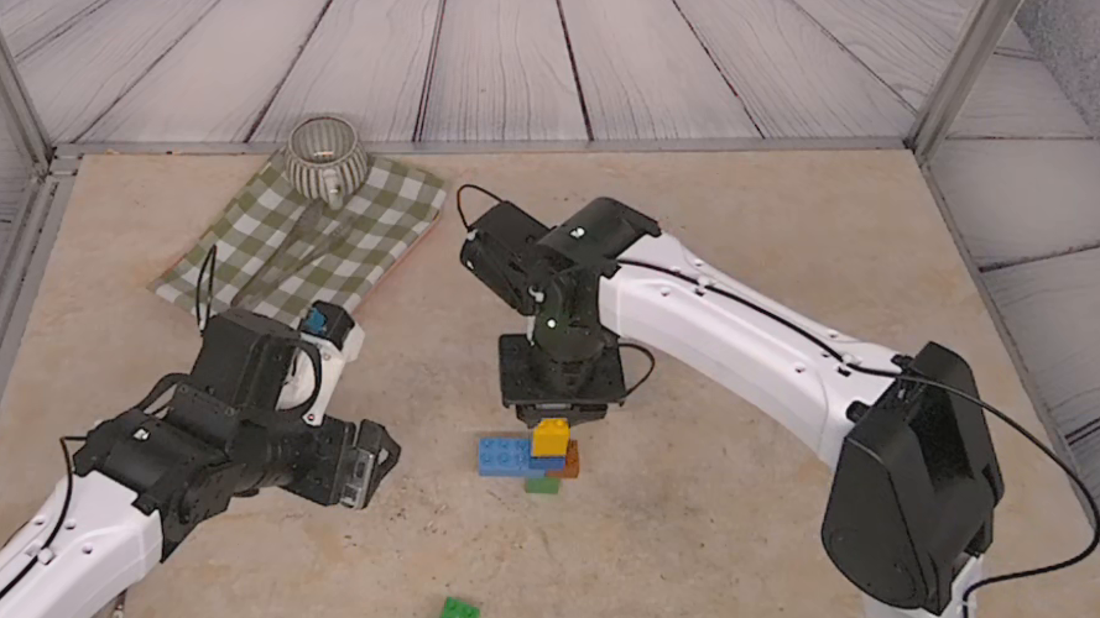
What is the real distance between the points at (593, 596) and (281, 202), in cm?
58.4
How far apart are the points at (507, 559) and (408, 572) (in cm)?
9.4
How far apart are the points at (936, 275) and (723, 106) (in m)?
0.33
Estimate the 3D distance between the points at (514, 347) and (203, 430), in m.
0.28
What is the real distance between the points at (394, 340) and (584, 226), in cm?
45.8
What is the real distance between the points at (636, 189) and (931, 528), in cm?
72.4
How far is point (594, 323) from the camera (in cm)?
63.3
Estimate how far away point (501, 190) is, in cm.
120.0
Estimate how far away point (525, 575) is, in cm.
87.5
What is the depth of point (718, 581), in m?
0.87
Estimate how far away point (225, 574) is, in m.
0.88
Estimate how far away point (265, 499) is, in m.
0.70
